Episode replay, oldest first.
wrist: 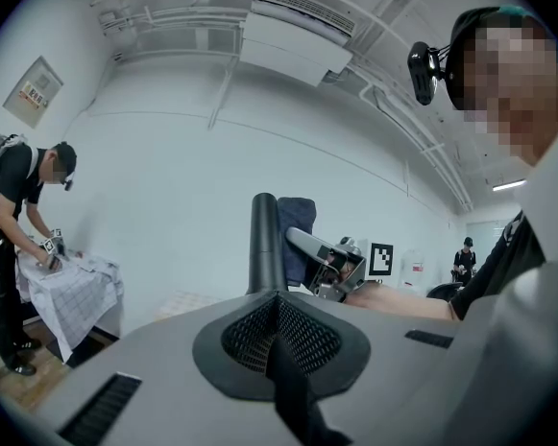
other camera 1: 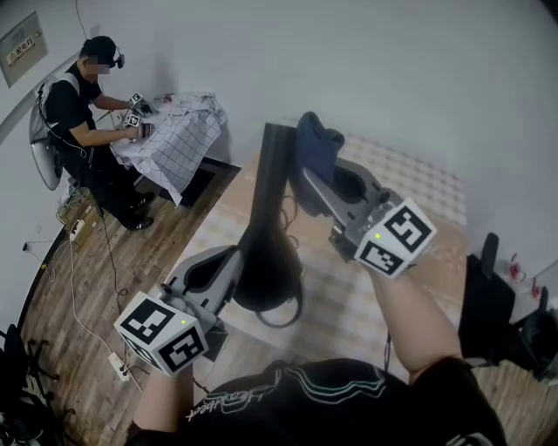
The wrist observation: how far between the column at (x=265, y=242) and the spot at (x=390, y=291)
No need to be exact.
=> 24 cm
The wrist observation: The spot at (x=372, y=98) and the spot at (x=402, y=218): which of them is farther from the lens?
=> The spot at (x=402, y=218)
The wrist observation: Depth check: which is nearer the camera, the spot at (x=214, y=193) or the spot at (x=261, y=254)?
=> The spot at (x=261, y=254)
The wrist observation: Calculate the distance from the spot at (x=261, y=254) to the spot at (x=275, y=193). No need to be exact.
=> 102 cm
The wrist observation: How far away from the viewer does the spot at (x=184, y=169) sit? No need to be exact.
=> 96 cm
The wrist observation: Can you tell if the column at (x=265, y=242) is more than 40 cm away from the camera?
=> Nope
